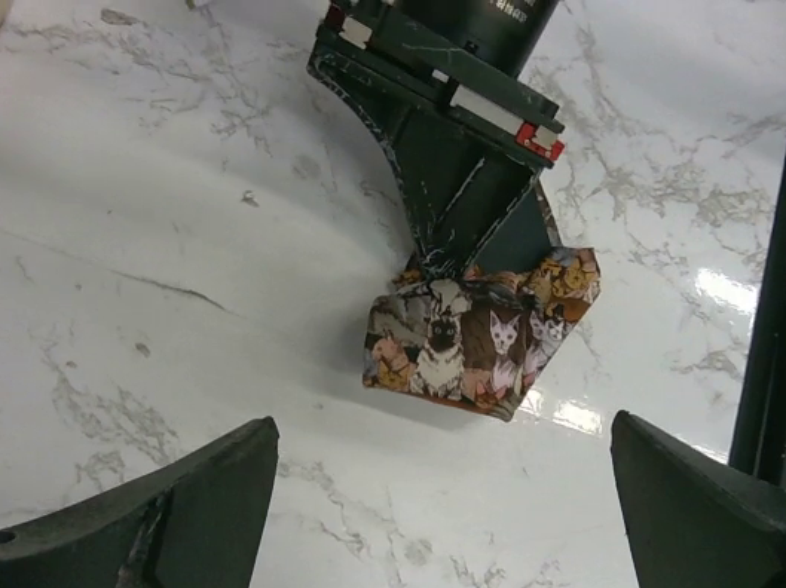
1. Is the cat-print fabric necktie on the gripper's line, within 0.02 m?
Nope
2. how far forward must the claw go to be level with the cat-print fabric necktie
I'd say 0.076 m.
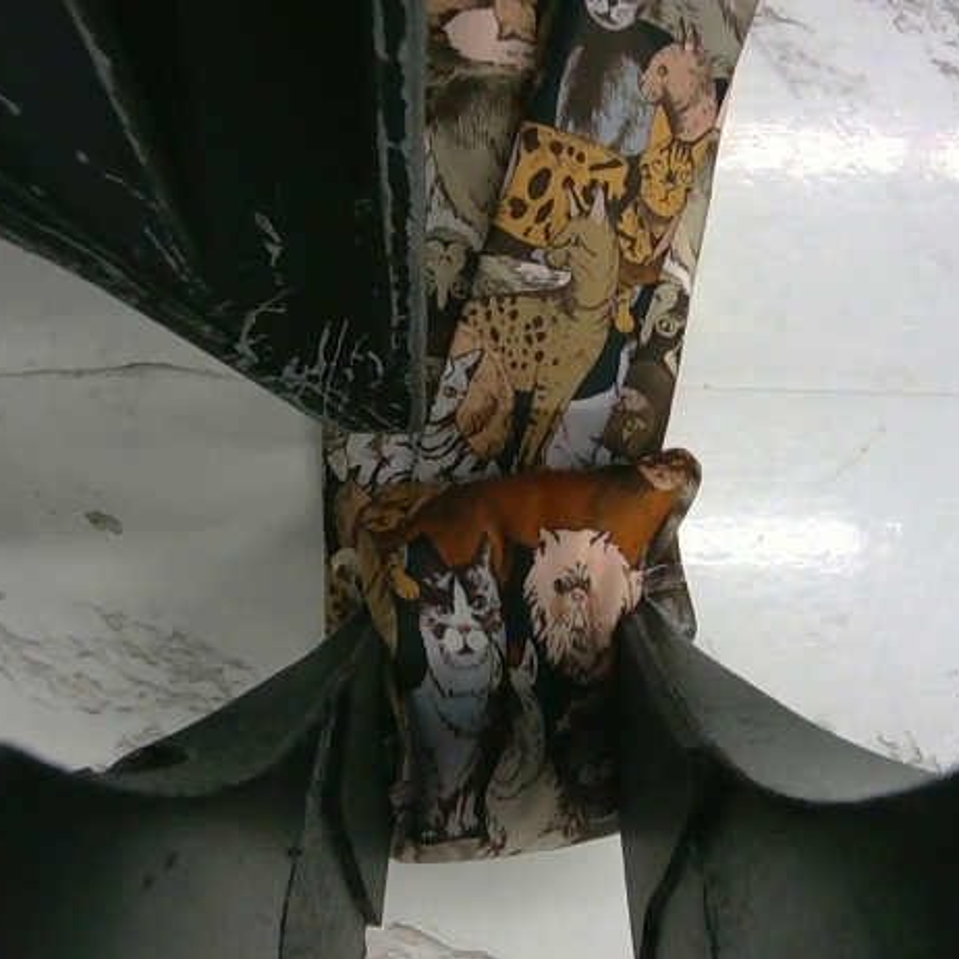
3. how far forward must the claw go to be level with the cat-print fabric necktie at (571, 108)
I'd say 0.054 m.
